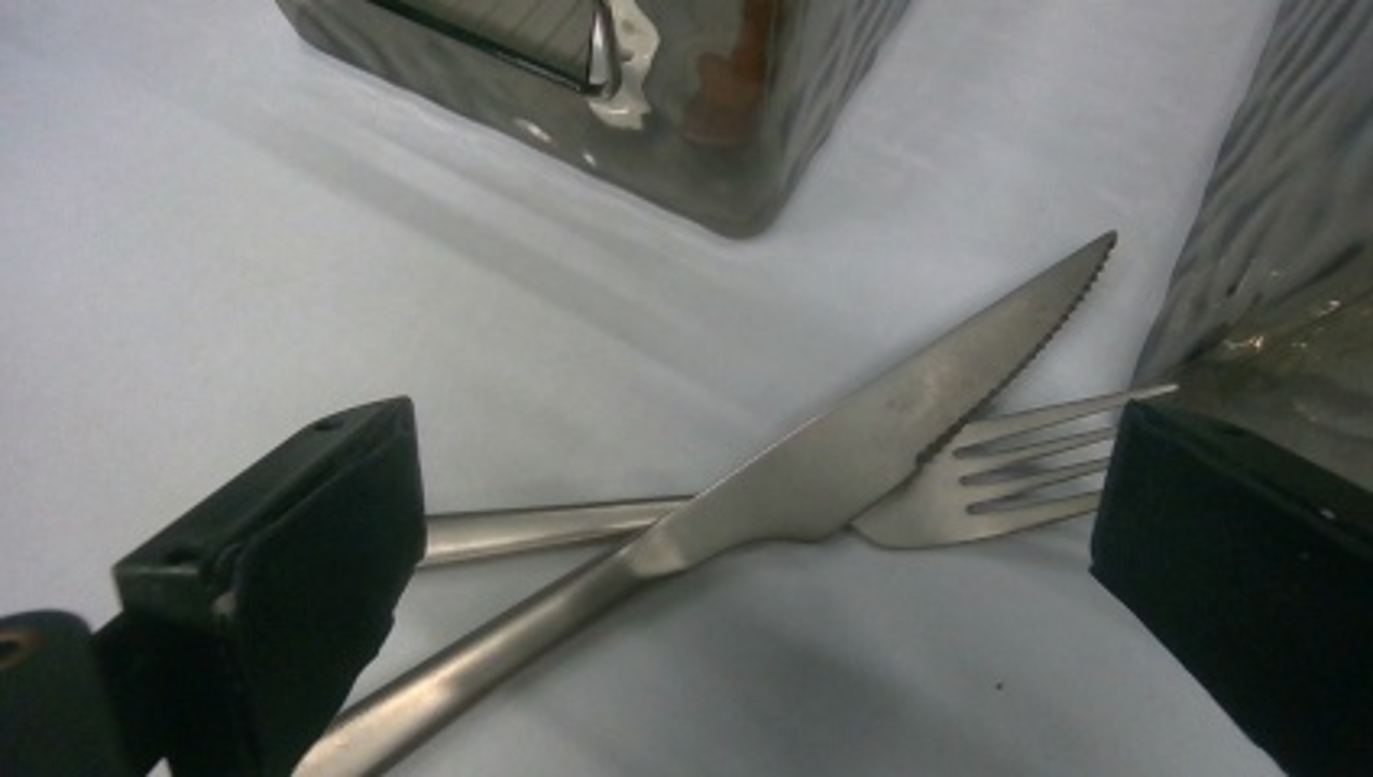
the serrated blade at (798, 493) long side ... 9.9cm
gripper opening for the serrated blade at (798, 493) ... 1.8cm
